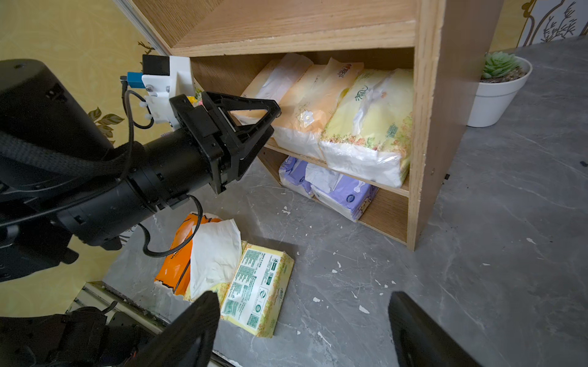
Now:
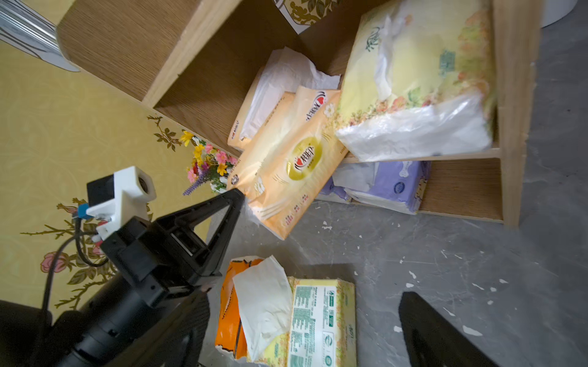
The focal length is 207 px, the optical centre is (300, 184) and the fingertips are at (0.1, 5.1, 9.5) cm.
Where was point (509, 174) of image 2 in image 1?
[411, 210]
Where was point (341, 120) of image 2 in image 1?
[325, 136]
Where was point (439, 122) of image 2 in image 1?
[377, 162]
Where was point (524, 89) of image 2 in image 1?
[420, 164]
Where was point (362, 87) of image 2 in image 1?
[345, 121]
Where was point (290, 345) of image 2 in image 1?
[228, 292]
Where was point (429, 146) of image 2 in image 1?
[370, 173]
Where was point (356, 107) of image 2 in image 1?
[337, 132]
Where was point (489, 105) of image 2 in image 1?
[403, 164]
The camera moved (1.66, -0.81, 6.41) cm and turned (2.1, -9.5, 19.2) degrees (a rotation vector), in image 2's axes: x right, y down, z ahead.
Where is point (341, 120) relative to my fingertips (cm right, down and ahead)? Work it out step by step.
Same point in image 1: (325, 136)
Lens distortion: small
Without the rotation = (325, 136) rotated by (-2.1, 9.5, -19.2) degrees = (343, 131)
Disparity in y = 131 - 120 = 11 px
Pixels from centre = 131 - 184 = -53 px
Depth = (focal length · move down - pixels from centre · move ahead) / disparity = (207 · (-0.81) - (-53) · 6.41) / 11 = (-167.67 - (-339.73)) / 11 = 172.06 / 11 = 15.6 cm
Right of the camera ≈ 3.1 cm
Down from the camera ≈ -4.5 cm
Offset = (right, down, depth) - fingertips = (3.1, -4.5, 15.6) - (0.1, 5.1, 9.5) = (3.0, -9.6, 6.1) cm
Between the fingers? no
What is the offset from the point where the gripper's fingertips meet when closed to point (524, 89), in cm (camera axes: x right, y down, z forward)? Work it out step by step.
Same point in image 1: (420, 164)
Lens distortion: small
Without the rotation = (420, 164) rotated by (-2.1, 9.5, -19.2) degrees = (455, 121)
Disparity in x = 455 - 524 = -69 px
Pixels from centre = 455 - 300 = 155 px
Depth = (focal length · move right - pixels from centre · move ahead) / disparity = (207 · 1.66 - 155 · 6.41) / (-69) = (343.62 - 993.55) / (-69) = -649.93 / (-69) = 9.4 cm
Right of the camera ≈ 10.2 cm
Down from the camera ≈ -4.1 cm
Offset = (right, down, depth) - fingertips = (10.2, -4.1, 9.4) - (0.1, 5.1, 9.5) = (10.1, -9.2, -0.1) cm
Between the fingers? no
